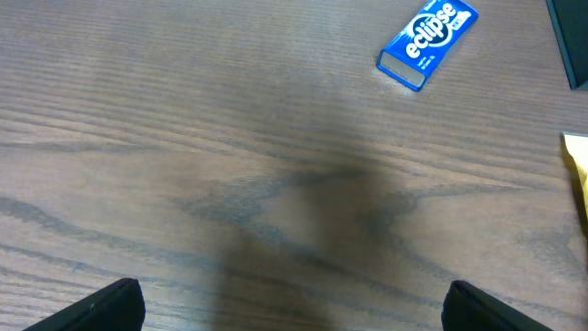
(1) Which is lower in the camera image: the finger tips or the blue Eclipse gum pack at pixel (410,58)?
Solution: the finger tips
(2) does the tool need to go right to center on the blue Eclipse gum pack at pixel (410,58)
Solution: yes
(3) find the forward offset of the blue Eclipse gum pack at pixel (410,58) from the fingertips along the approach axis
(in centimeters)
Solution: approx. 17.1 centimeters
